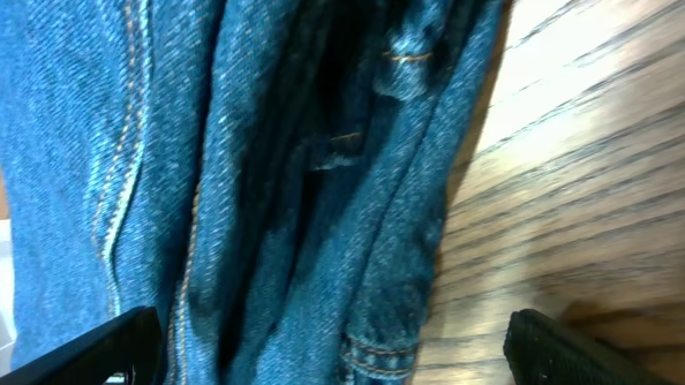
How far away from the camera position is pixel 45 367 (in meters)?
0.06

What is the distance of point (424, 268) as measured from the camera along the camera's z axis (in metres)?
0.12

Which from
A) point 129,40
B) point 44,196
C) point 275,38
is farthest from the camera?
point 44,196

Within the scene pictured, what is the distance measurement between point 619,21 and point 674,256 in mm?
56

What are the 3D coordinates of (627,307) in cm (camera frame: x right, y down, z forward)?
(7.3, 2.9, 9.7)

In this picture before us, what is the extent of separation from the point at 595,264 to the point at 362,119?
72 mm

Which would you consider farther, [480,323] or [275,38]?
[480,323]

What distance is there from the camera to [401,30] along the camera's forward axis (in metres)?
0.08

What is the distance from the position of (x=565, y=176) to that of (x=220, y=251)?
0.296 ft

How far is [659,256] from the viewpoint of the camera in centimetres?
9.1

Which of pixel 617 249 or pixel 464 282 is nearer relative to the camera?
pixel 617 249

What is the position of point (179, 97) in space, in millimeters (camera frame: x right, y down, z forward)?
(-32, -19, 72)

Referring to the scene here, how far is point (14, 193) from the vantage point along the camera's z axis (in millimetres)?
178

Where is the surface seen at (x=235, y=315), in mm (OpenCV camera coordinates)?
(-34, 39, 118)

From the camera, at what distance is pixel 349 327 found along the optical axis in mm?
119

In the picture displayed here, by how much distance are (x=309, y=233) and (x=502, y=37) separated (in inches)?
3.03

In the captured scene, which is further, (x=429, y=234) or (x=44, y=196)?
(x=44, y=196)

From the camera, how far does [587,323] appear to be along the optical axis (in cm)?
10.3

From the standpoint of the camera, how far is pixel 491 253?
11.3 cm

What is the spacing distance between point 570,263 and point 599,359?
0.04m

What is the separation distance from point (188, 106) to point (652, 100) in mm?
102

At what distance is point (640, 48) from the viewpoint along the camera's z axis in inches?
3.35

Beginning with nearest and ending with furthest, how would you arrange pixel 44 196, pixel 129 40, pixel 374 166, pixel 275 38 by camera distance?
pixel 275 38 < pixel 129 40 < pixel 374 166 < pixel 44 196
